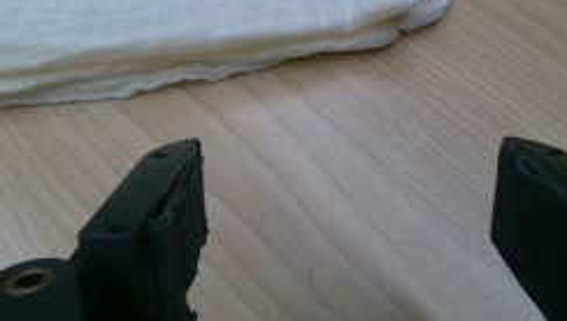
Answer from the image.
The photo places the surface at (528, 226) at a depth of 8.5 centimetres.
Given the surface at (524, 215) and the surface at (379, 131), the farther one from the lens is the surface at (379, 131).
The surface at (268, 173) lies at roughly 15.1 centimetres from the camera.
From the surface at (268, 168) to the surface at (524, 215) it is 8.1 centimetres.
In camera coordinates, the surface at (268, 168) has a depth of 15.2 centimetres.
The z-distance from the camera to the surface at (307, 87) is 16.5 centimetres.
